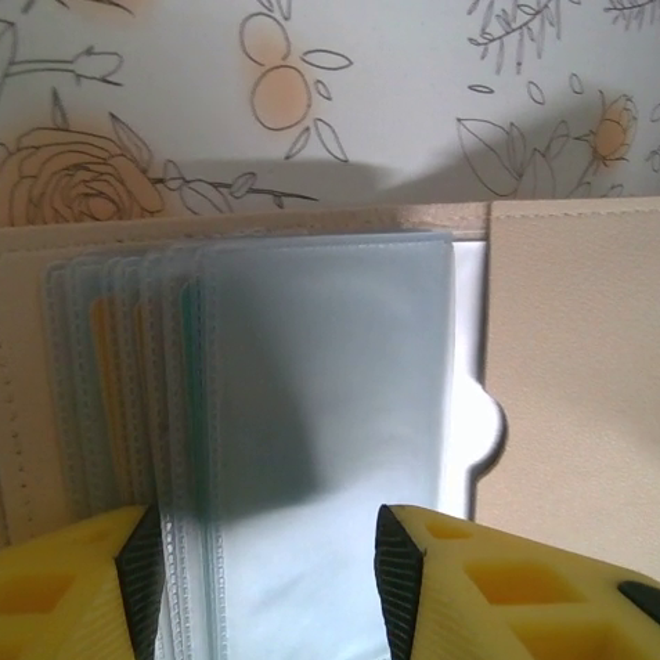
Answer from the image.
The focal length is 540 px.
**Question:** If you guide a person sharing the camera's view toward the yellow card near (105, 381) by clock directions, with 12 straight ahead, is it closer to 3 o'clock or 9 o'clock?
**Answer:** 9 o'clock

**Question:** To get the yellow card near (105, 381) more centred, should the arm rotate the camera a bit left?
**Answer:** yes

